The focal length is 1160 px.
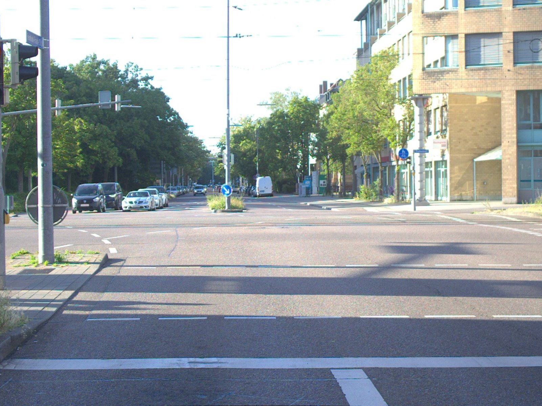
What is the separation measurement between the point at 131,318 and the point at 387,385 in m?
4.41

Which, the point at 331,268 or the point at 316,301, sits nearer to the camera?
the point at 316,301

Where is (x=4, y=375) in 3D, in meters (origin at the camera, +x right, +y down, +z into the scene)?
(-2.06, 1.33, 8.95)

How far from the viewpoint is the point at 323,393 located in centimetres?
813

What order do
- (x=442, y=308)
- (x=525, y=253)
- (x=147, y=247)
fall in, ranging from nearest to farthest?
1. (x=442, y=308)
2. (x=525, y=253)
3. (x=147, y=247)

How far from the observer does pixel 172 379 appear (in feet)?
28.7

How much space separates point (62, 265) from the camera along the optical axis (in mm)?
18358

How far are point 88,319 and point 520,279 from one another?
6.93m

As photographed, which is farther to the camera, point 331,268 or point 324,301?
point 331,268

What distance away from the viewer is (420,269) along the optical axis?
58.6 ft

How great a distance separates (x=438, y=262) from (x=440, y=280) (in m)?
2.94

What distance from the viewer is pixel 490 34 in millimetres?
70474

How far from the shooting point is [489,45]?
70557 mm

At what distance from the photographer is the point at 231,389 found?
27.4 ft

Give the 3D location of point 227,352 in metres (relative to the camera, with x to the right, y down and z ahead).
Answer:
(-0.37, 1.28, 10.00)

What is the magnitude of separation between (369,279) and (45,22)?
6.80 m

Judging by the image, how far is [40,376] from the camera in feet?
29.0

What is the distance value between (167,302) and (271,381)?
5.03 m

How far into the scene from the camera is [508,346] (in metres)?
10.3

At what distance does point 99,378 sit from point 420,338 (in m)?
3.42

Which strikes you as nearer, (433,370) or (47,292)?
(433,370)

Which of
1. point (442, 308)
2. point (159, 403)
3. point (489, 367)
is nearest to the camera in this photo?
point (159, 403)

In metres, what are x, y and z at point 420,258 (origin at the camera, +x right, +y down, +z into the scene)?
(2.55, 0.94, 19.81)
